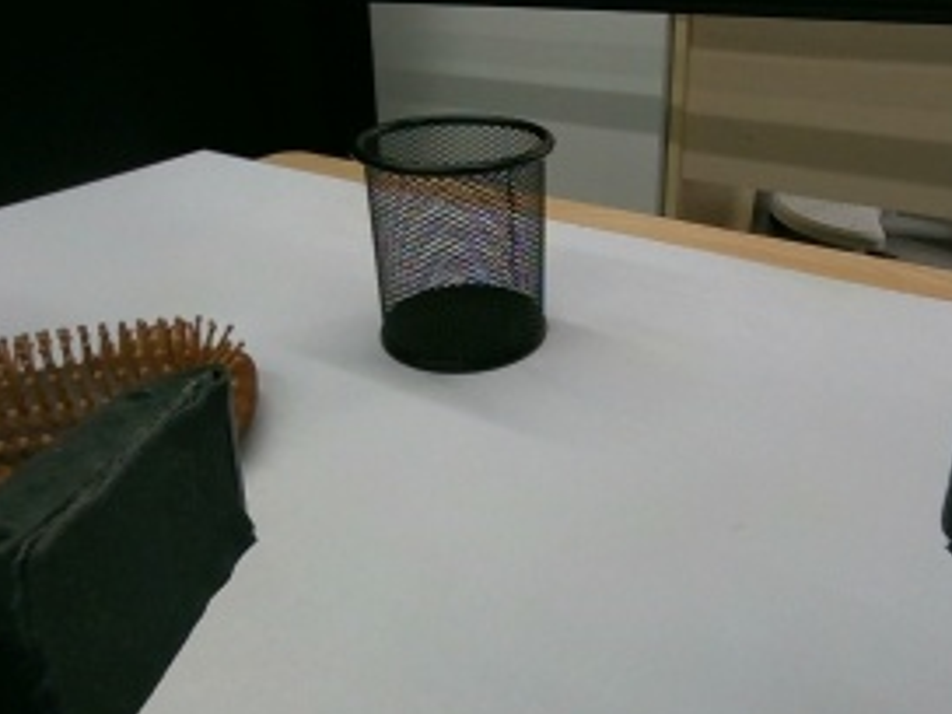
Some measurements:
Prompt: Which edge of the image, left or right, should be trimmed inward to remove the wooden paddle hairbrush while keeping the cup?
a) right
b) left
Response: b) left

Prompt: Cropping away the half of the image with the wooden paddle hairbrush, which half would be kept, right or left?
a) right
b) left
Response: a) right

